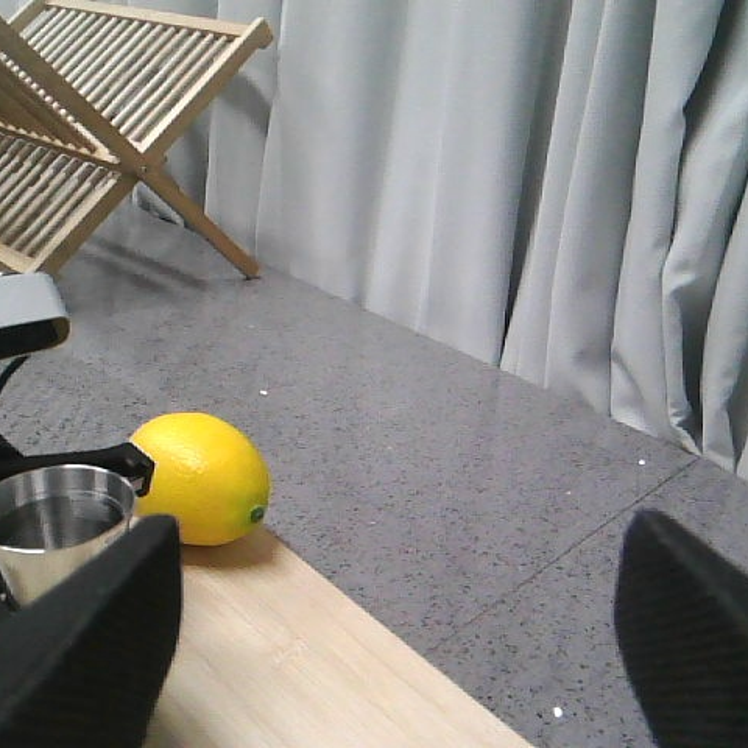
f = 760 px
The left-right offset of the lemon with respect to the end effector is 10 centimeters left.
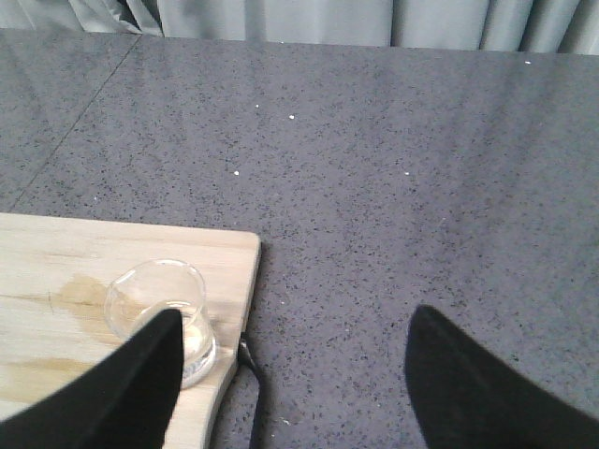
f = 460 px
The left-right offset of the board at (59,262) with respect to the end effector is 17 centimeters left.
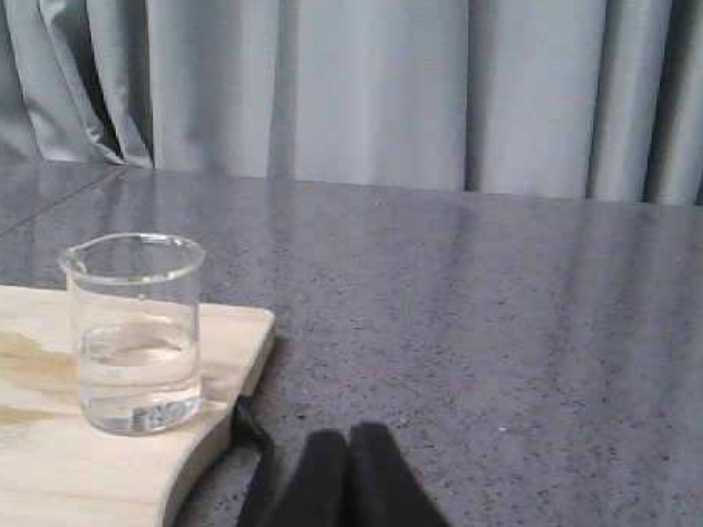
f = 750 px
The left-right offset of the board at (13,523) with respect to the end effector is 10 centimeters left.
